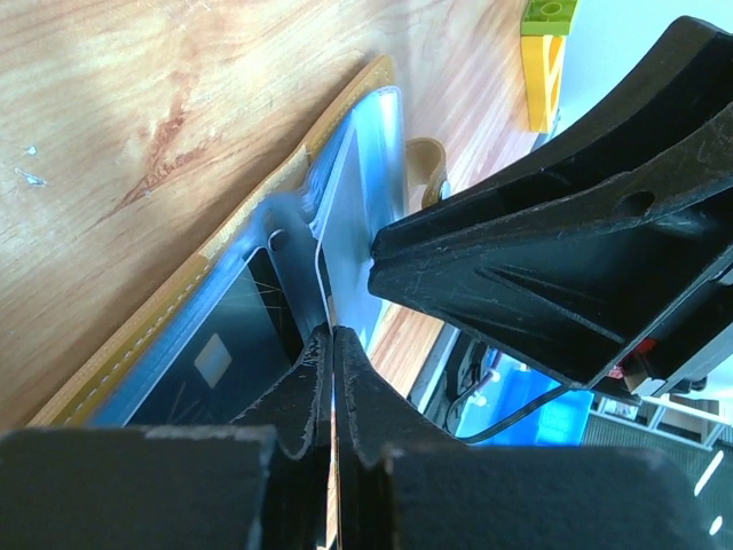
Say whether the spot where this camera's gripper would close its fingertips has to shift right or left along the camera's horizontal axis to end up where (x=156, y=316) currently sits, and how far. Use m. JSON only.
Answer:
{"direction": "left", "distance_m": 0.033}

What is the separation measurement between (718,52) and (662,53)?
1.4 cm

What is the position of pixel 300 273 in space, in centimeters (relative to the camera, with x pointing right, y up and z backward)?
(-1.8, 0.0, -13.3)

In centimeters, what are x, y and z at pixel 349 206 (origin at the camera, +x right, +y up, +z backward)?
(-0.5, 2.1, -15.2)

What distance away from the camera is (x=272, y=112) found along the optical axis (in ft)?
0.414

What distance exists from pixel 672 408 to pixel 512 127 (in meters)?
4.790

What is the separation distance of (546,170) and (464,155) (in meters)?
0.129

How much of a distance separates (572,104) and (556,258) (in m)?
0.543

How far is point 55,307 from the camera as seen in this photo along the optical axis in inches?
3.30

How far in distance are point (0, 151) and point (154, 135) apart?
29mm

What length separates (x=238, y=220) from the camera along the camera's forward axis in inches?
4.64

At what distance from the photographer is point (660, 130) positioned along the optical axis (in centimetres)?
15.6

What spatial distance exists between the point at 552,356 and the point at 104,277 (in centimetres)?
13.5

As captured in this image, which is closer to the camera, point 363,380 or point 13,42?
point 13,42

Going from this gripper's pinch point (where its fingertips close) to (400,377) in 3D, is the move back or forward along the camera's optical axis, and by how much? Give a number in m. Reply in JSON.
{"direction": "forward", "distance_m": 0.121}

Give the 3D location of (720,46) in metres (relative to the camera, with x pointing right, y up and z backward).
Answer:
(0.099, 0.064, -0.143)

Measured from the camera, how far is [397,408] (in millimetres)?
88

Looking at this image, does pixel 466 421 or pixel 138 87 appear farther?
pixel 466 421

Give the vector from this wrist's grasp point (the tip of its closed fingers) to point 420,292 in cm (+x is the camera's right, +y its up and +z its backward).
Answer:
(2.7, 1.3, -1.3)

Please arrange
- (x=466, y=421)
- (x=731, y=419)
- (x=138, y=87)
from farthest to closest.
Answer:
(x=731, y=419), (x=466, y=421), (x=138, y=87)

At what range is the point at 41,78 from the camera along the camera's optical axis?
0.243ft

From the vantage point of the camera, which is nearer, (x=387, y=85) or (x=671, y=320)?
(x=671, y=320)

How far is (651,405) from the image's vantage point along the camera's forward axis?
14.299 feet

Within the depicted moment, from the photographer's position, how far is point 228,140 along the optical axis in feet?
0.375

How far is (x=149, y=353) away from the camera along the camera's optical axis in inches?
3.83

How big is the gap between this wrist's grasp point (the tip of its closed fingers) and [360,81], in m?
0.081

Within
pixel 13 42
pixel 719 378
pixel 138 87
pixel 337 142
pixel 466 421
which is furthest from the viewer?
pixel 466 421
